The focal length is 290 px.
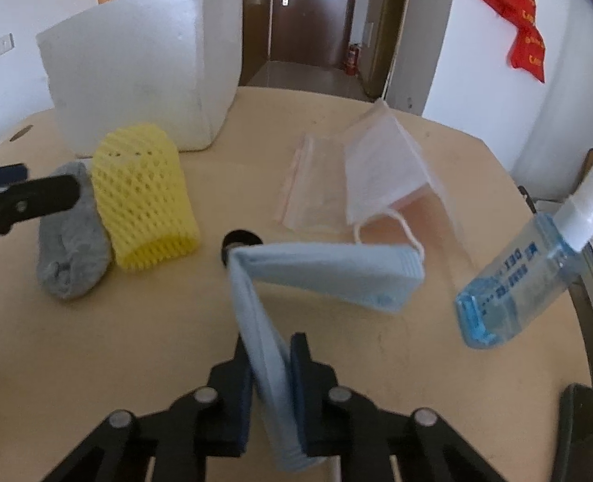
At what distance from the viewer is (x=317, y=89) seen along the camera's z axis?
8.310 ft

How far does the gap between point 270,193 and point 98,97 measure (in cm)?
18.6

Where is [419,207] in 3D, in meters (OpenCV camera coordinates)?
(0.103, -0.029, 0.223)

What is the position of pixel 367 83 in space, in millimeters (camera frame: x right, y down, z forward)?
(771, -1662, 2587)

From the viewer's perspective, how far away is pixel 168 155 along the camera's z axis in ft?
0.549

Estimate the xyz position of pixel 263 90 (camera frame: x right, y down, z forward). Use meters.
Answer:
(-0.043, -0.218, 0.368)

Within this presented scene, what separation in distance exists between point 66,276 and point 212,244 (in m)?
0.099

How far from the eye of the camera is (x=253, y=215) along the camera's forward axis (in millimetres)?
194

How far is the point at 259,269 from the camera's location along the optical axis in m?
0.115

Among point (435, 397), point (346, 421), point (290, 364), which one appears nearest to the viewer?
point (346, 421)

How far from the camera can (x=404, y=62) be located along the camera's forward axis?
151.4 centimetres

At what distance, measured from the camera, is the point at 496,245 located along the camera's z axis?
0.209 metres

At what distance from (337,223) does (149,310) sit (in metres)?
0.134

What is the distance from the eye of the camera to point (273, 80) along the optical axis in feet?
8.532

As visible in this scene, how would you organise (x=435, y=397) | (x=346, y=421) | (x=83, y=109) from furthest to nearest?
(x=83, y=109), (x=435, y=397), (x=346, y=421)

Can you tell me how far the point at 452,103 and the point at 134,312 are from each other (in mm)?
1581

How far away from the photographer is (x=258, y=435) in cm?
10.3

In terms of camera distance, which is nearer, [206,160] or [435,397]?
[435,397]

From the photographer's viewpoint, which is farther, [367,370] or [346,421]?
[367,370]

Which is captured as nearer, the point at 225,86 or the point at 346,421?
the point at 346,421

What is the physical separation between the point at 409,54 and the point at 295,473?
199.1cm

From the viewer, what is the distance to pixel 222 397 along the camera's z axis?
0.232 feet

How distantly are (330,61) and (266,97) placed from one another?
11.819ft
